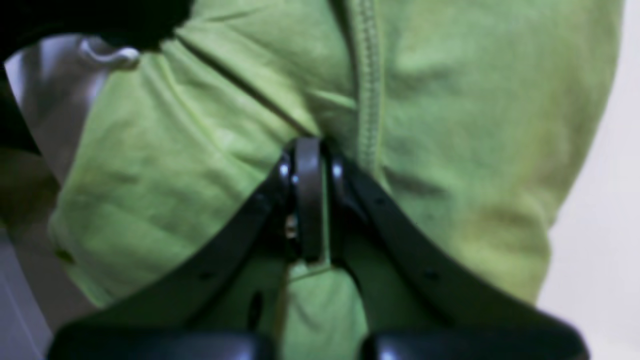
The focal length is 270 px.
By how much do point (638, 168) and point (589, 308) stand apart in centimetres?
5.4

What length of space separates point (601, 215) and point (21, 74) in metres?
0.266

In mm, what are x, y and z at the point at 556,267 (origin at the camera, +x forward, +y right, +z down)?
(104, 91, 34)

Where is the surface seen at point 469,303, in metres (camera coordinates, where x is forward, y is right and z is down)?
(0.049, 0.027, 0.022)

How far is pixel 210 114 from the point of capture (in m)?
0.114

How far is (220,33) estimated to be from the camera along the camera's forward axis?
4.31 inches

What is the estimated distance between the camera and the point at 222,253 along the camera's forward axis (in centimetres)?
6.4

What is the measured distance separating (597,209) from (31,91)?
10.11 inches

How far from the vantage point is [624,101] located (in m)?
0.105

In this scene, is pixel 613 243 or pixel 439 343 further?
pixel 613 243

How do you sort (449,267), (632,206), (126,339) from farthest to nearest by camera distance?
(632,206), (449,267), (126,339)

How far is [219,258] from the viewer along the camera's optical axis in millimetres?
63

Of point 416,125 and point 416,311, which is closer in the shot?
point 416,311

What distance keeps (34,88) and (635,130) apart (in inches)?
10.43

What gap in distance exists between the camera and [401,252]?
0.063m

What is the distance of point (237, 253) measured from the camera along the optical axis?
6.4cm

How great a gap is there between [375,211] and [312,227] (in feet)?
0.092

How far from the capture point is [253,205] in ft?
0.269

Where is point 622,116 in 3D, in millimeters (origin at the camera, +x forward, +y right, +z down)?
(104, 117, -25)

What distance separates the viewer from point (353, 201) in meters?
0.087

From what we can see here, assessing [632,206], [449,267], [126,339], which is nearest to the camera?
[126,339]

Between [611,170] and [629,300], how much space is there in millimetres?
46

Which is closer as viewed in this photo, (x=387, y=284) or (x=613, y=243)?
(x=387, y=284)
